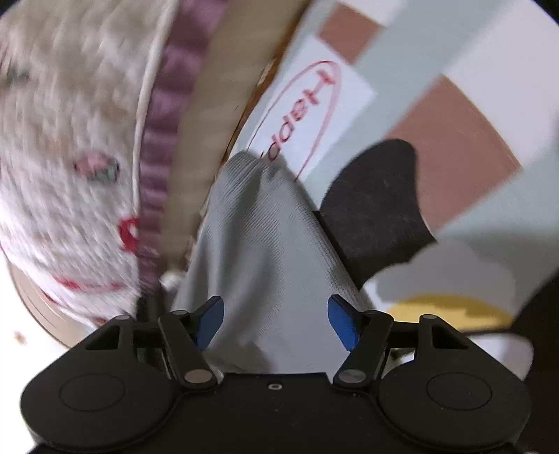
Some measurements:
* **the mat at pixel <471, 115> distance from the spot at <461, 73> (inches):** 1.0
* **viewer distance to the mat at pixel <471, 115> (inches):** 3.7
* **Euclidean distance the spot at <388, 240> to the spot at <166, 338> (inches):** 5.5
